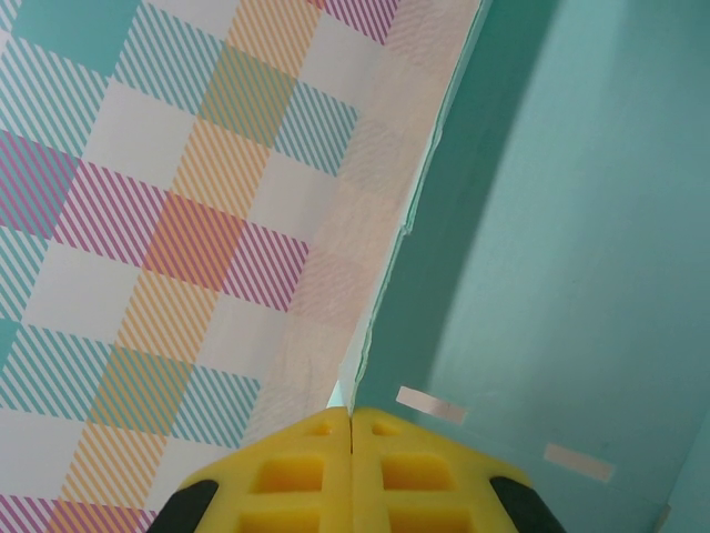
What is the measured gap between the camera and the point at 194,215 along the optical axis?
48.2 cm

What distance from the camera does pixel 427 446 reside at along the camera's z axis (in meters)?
0.073

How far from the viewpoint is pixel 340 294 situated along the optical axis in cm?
38.6

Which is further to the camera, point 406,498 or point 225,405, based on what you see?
point 225,405

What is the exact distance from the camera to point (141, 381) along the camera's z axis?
0.479m

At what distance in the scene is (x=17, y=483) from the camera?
1.468 ft

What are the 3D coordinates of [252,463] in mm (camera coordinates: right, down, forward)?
(-15, 31, 69)

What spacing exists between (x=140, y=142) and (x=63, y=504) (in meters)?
0.396

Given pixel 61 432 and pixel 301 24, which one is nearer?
pixel 61 432

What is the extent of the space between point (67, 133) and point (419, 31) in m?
0.366

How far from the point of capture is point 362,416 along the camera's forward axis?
85mm

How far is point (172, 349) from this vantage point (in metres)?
0.488

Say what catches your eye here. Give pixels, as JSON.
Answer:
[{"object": "paper box", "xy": [577, 222]}]

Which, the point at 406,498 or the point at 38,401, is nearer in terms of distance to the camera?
the point at 406,498

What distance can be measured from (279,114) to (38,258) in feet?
0.966

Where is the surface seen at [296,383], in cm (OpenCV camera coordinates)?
(-4.9, 10.8, 40.8)

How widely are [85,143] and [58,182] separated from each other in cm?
4.8

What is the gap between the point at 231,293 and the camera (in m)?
0.504
